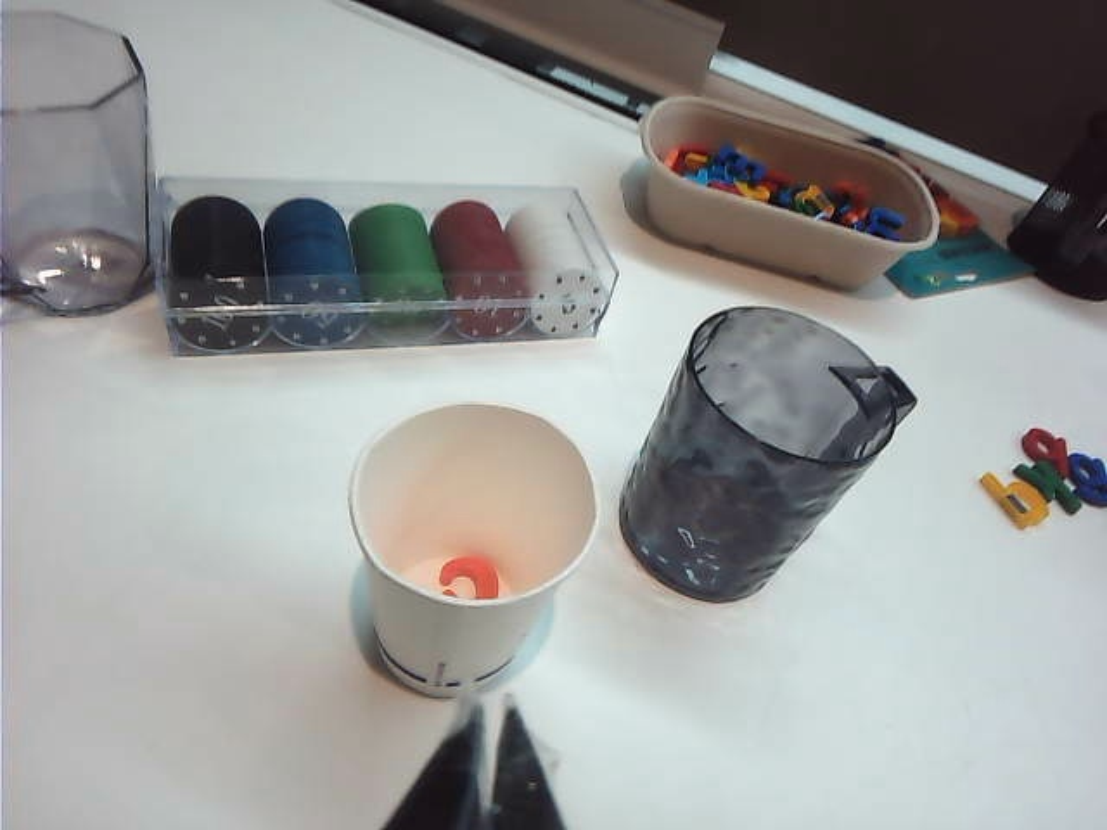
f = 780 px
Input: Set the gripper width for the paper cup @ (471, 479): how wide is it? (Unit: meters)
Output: 0.067 meters
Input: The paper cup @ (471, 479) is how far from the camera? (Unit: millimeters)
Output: 273 millimeters
